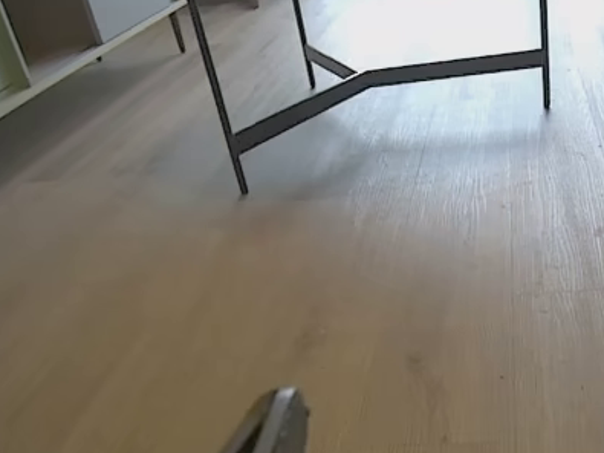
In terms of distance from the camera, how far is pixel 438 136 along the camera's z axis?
5.219ft

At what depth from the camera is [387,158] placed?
1.539m

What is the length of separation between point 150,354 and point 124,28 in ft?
4.708

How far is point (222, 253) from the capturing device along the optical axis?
1334 mm

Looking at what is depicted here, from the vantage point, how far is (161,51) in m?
2.830

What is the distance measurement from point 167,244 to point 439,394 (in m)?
0.692

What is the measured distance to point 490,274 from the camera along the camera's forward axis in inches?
42.31

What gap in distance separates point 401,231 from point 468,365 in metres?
0.382

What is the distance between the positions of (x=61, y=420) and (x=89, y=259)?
45.6cm

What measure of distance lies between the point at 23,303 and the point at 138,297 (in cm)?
20.6

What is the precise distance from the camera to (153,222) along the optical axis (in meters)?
1.506

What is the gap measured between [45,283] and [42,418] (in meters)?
0.391

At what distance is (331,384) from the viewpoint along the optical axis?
37.03 inches

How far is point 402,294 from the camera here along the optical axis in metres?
1.085

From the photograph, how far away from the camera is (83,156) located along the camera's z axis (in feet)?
6.400

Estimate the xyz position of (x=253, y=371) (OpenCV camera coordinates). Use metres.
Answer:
(-0.062, 0.190, 1.005)

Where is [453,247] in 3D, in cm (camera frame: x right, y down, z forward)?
(23.7, 3.3, 117.3)

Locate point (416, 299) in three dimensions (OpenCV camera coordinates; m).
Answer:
(0.163, 0.104, 1.068)
